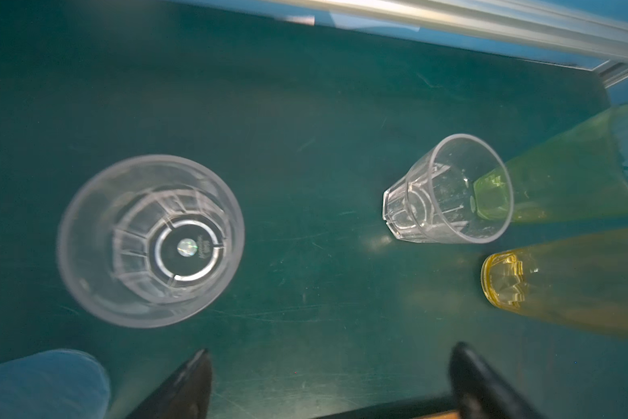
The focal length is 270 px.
The frosted tumbler at (620, 282): still ahead of the fingertips after they advance 20 cm in the direction they face?
Answer: no
Is it a move to the right to line the TCP up with the frosted tumbler at (620, 282)?
Answer: yes
